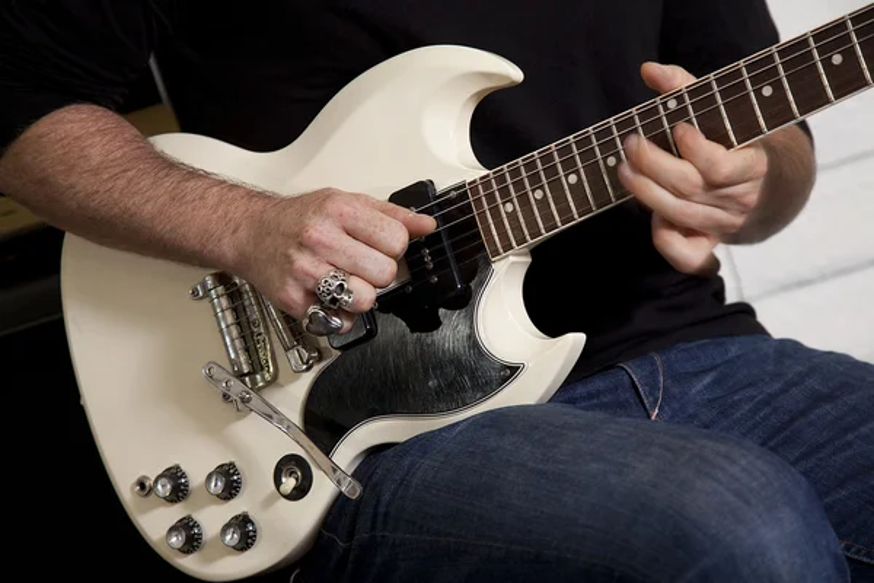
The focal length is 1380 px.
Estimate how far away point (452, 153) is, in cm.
101.0
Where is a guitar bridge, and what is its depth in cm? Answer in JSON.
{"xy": [241, 327], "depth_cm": 103.7}
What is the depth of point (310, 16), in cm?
108.0
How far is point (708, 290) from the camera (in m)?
1.140
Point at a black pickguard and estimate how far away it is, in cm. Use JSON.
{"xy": [405, 372], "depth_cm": 98.6}
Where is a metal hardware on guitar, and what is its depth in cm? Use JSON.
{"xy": [278, 423], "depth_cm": 98.4}
